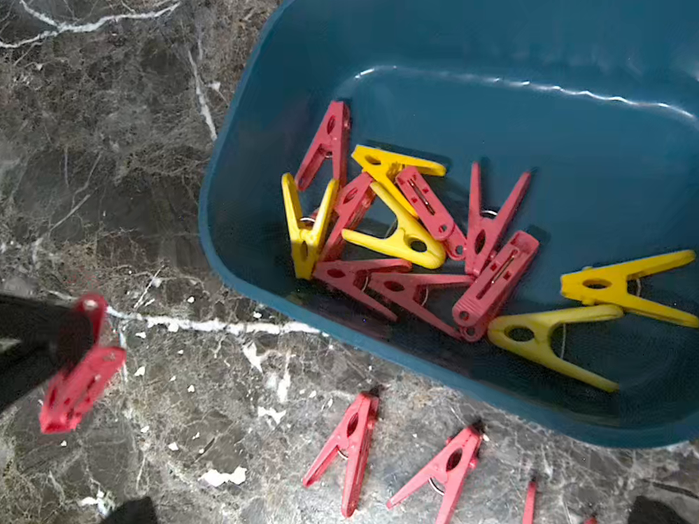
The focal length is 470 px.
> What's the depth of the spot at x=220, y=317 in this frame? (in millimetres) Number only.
310
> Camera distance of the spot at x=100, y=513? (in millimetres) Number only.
319
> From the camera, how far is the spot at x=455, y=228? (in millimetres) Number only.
241
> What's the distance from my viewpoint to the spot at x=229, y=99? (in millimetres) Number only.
348
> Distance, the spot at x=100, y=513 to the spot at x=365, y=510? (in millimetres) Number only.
185
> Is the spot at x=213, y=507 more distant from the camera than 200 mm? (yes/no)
Yes.
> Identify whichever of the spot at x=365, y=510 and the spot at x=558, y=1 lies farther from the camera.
spot at x=365, y=510
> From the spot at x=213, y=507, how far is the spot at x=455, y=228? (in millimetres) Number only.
204
